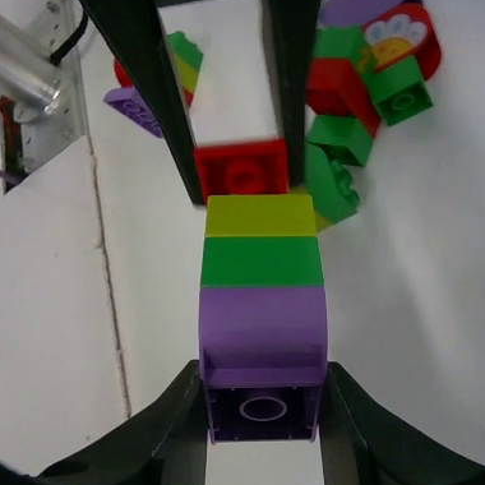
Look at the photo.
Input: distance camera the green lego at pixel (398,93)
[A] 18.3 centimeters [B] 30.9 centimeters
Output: [B]
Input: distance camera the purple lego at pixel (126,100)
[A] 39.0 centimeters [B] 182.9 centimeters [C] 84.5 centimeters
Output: [A]
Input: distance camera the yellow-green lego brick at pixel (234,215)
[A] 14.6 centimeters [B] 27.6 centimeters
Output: [A]
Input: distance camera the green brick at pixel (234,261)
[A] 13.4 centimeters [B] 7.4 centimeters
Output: [A]
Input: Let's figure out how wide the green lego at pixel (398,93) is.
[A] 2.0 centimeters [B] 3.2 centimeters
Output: [B]
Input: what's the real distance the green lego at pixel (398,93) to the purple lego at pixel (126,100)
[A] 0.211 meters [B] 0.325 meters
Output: [A]
